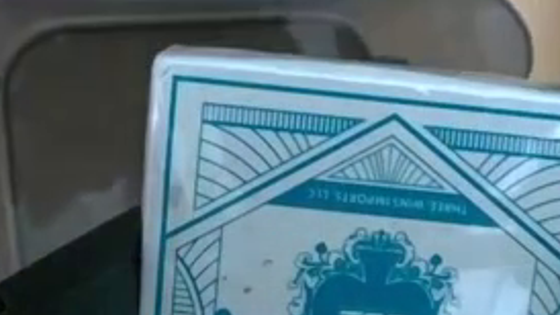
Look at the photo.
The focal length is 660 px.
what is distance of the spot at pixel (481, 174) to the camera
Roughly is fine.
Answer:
around 0.09 meters
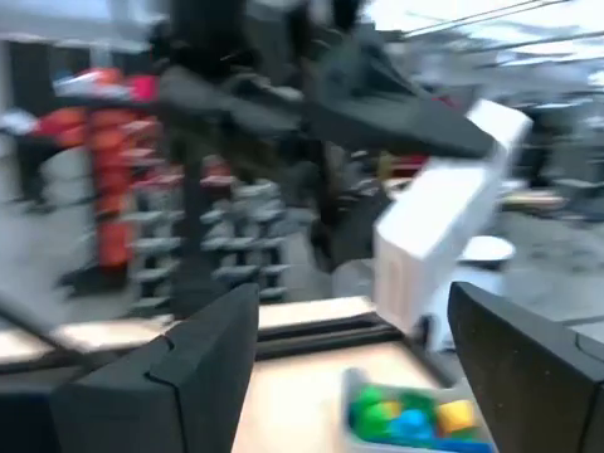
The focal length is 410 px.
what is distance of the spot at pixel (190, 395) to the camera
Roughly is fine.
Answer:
around 0.06 meters
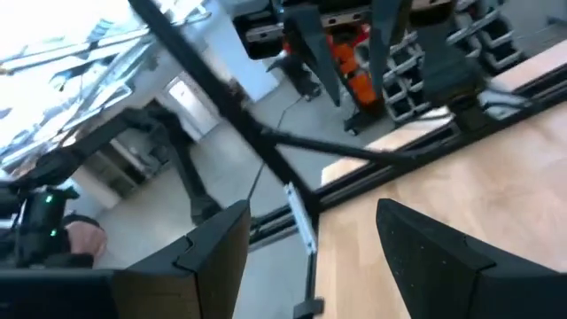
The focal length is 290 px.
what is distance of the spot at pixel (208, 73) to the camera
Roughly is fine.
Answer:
around 0.53 meters
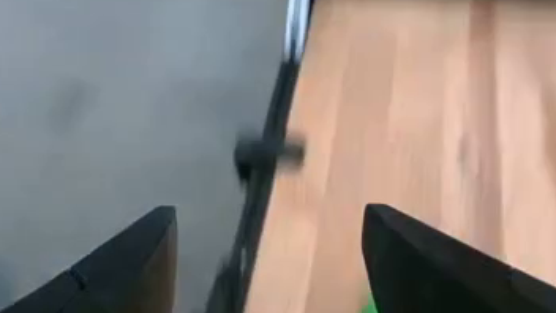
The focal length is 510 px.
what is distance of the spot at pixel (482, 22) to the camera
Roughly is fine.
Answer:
around 0.53 meters
